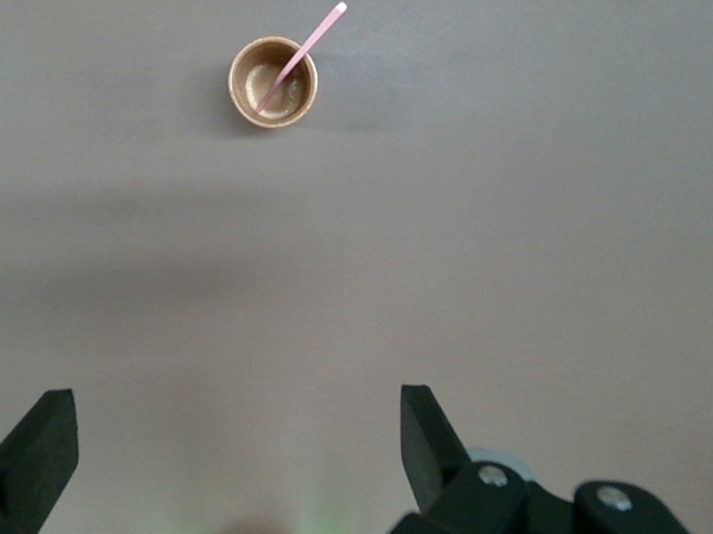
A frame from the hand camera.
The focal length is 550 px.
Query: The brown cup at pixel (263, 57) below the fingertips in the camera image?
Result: No.
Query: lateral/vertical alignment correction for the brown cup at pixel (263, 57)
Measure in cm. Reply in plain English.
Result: Relative to where the gripper currently aims, the brown cup at pixel (263, 57) lies 0.3 cm right and 15.1 cm up.
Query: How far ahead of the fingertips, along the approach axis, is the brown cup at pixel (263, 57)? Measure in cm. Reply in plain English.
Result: The brown cup at pixel (263, 57) lies ahead of the gripper tips, along the gripper axis, by 40.4 cm.
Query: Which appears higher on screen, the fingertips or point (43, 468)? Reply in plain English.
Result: The fingertips are higher in the image.
